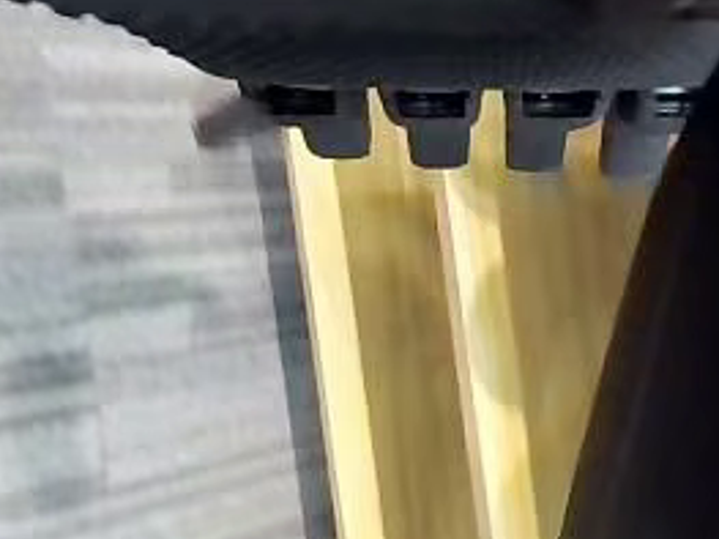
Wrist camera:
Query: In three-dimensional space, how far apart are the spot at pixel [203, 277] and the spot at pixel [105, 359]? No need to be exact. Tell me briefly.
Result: About 9 centimetres.
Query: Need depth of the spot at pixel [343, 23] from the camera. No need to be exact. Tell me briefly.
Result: 7 centimetres, roughly.
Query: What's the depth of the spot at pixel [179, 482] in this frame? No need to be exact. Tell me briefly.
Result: About 63 centimetres.
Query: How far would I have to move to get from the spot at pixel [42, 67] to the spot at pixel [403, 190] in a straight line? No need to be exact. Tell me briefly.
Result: Close to 25 centimetres.
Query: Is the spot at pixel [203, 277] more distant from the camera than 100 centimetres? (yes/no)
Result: No
